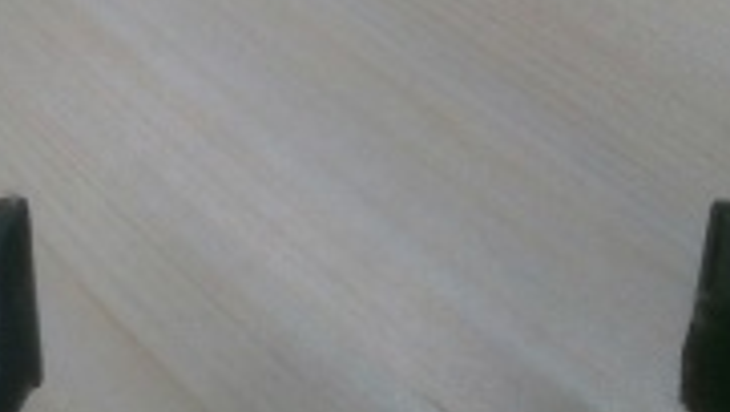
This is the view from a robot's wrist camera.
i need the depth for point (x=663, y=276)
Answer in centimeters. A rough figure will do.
~15 cm
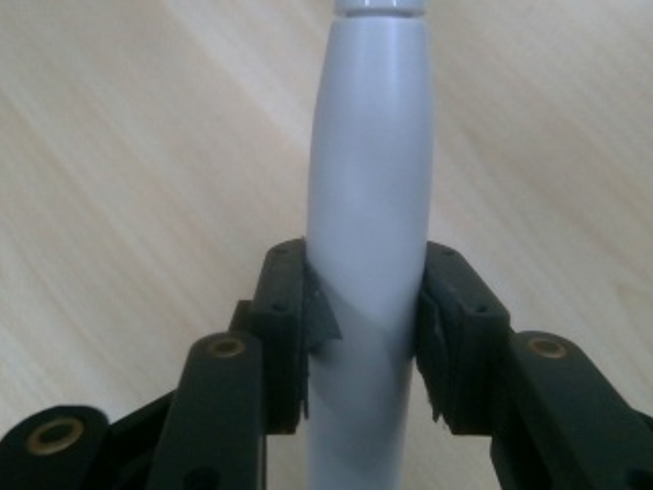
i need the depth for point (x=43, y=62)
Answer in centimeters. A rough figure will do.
~20 cm
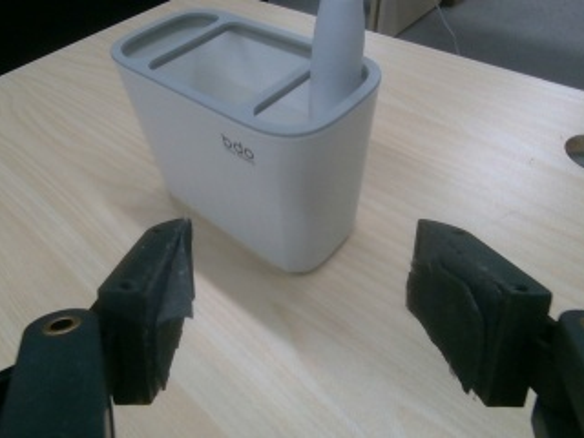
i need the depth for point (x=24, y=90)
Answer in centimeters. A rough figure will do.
~40 cm
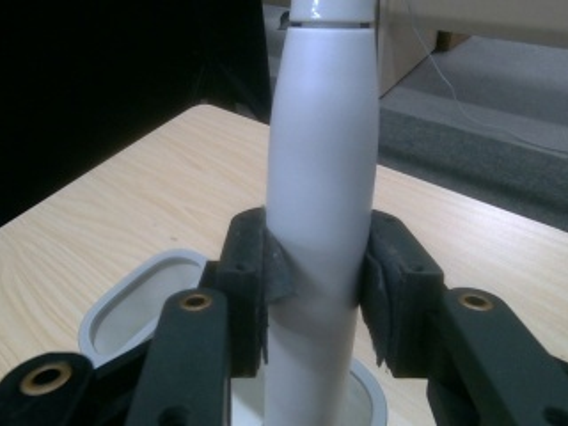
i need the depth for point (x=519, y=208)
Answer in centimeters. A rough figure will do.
~120 cm
